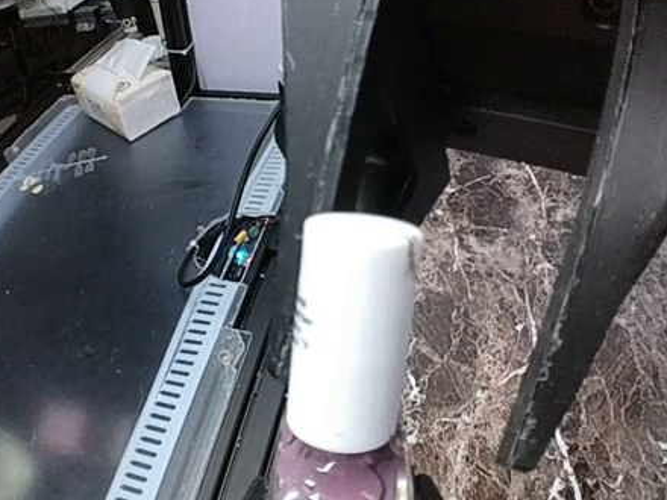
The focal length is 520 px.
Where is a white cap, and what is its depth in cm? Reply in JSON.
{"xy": [358, 264], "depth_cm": 6.0}
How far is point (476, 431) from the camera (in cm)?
37.6
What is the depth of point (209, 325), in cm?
44.6
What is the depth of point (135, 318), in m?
0.451
